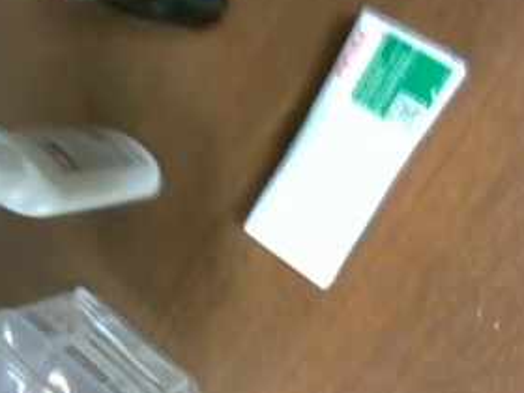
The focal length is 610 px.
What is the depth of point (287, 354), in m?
0.343
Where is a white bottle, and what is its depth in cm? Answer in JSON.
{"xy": [49, 171], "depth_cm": 28.0}
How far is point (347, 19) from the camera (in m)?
0.299
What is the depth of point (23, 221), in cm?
41.6
